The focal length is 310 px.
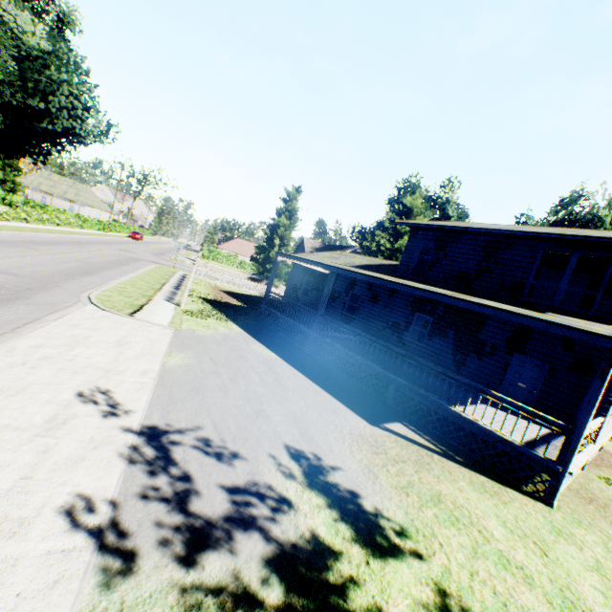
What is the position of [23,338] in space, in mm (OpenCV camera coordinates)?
(-6897, 782, 7469)

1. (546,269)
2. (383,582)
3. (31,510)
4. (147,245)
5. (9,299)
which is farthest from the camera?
(147,245)

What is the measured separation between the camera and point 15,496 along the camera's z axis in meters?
3.64

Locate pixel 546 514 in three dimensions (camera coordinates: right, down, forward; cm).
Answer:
(560, 487, 713)

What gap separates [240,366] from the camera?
10289 mm

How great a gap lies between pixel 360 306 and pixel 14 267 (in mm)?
17504

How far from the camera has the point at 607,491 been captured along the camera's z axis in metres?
9.66

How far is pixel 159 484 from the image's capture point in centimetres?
452

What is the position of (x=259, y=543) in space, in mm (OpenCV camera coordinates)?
(-620, 3179, 4094)

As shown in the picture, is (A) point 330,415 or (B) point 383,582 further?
(A) point 330,415

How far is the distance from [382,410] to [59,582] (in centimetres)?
905

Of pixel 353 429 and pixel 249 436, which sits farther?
pixel 353 429

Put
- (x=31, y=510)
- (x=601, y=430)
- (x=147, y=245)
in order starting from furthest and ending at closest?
(x=147, y=245), (x=601, y=430), (x=31, y=510)

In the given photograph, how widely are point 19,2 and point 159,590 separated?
37018 mm

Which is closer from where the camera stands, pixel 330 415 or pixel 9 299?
pixel 330 415

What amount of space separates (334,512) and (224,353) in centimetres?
712

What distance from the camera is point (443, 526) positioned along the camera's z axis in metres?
5.59

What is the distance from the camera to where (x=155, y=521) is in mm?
3934

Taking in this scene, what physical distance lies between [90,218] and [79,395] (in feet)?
167

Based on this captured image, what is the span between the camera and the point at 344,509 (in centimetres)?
523

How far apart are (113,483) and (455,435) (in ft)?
30.1

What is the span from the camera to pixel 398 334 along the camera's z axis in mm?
17156

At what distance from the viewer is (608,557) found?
628 centimetres
